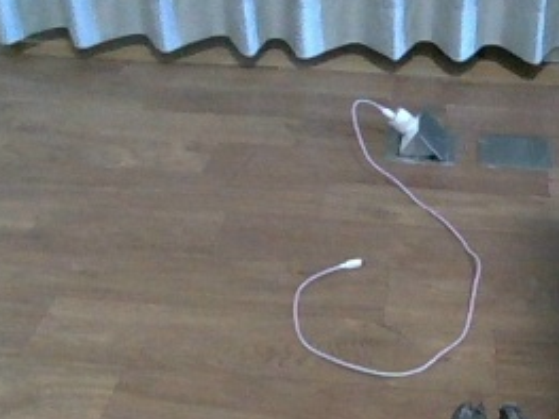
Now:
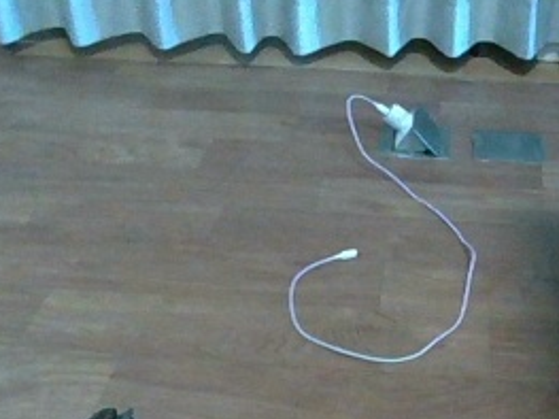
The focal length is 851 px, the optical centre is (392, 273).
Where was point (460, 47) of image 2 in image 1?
[466, 51]
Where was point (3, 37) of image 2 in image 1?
[5, 37]
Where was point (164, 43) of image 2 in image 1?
[167, 45]
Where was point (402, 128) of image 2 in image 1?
[408, 133]
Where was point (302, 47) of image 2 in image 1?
[307, 50]
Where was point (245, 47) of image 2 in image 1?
[248, 50]
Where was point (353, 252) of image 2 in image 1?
[358, 261]
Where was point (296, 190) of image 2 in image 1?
[300, 197]
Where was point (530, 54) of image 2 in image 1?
[537, 58]
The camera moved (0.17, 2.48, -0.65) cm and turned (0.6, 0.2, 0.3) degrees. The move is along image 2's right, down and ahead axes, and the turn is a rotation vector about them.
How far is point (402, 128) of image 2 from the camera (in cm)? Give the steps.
Same point in image 1: (408, 133)
Lens distortion: small
With the camera's turn undone = (408, 133) rotated by (-0.6, -0.2, -0.3) degrees = (404, 142)
Shift in y = 142 - 128 = 14 px
Pixels from centre = 142 - 273 = -131 px
Depth = (focal length * move down - pixels from centre * move ahead) / shift = (851 * 2.48 - (-131) * (-0.65)) / 14 = (2110.48 - 85.15) / 14 = 2025.33 / 14 = 144.7 cm
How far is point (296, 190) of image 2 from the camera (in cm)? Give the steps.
Same point in image 1: (300, 197)
Lens distortion: small
With the camera's turn undone = (300, 197) rotated by (-0.6, -0.2, -0.3) degrees = (297, 206)
Shift in y = 206 - 190 = 16 px
Pixels from centre = 206 - 273 = -67 px
Depth = (focal length * move down - pixels from centre * move ahead) / shift = (851 * 2.48 - (-67) * (-0.65)) / 16 = (2110.48 - 43.55) / 16 = 2066.93 / 16 = 129.2 cm
